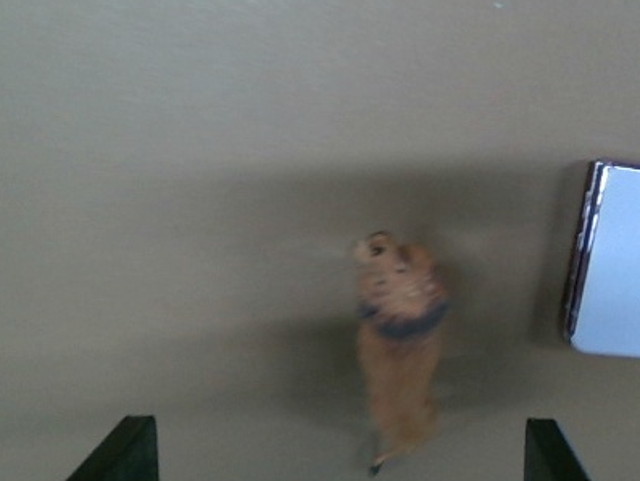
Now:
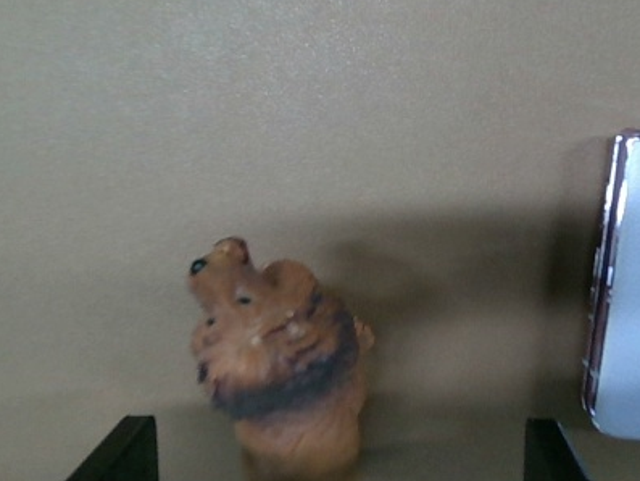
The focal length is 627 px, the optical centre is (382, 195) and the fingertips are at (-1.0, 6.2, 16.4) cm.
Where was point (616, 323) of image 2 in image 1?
[590, 283]
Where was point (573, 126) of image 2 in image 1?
[568, 151]
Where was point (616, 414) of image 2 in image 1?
[586, 339]
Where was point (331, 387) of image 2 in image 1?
[441, 320]
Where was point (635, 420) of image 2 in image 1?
[598, 342]
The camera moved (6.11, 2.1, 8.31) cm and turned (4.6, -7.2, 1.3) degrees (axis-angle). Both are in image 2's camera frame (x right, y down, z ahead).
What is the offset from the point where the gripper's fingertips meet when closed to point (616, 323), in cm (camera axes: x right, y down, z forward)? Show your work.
Same point in image 1: (590, 283)
Lens distortion: small
With the camera's turn undone = (590, 283) rotated by (-4.6, 7.2, -1.3) degrees = (688, 335)
Shift in x = 688 − 616 = 72 px
Pixels from centre = 688 − 382 = 306 px
Depth = (focal length × move right − pixels from centre × move ahead) / shift = (627 × 6.11 − 306 × 8.31) / 72 = (3830.97 − 2542.86) / 72 = 1288.11 / 72 = 17.9 cm
Right of the camera = (x − centre x) × depth / focal length = (616 − 382) × 17.9 / 627 = 6.7 cm
Down from the camera = (y − centre y) × depth / focal length = (323 − 195) × 17.9 / 627 = 3.7 cm
Offset = (right, down, depth) − fingertips = (6.7, 3.7, 17.9) − (-1.0, 6.2, 16.4) = (7.7, -2.5, 1.5) cm
Would the fingertips close on that exact spot? no
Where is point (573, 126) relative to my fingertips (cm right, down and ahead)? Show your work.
Same point in image 1: (568, 151)
Lens distortion: small
With the camera's turn undone = (568, 151) rotated by (-4.6, 7.2, -1.3) degrees = (656, 195)
Shift in x = 656 − 573 = 83 px
Pixels from centre = 656 − 382 = 274 px
Depth = (focal length × move right − pixels from centre × move ahead) / shift = (627 × 6.11 − 274 × 8.31) / 83 = (3830.97 − 2276.94) / 83 = 1554.03 / 83 = 18.7 cm
Right of the camera = (x − centre x) × depth / focal length = (573 − 382) × 18.7 / 627 = 5.7 cm
Down from the camera = (y − centre y) × depth / focal length = (126 − 195) × 18.7 / 627 = -2.1 cm
Offset = (right, down, depth) − fingertips = (5.7, -2.1, 18.7) − (-1.0, 6.2, 16.4) = (6.7, -8.3, 2.3) cm
Would the fingertips close on that exact spot? no
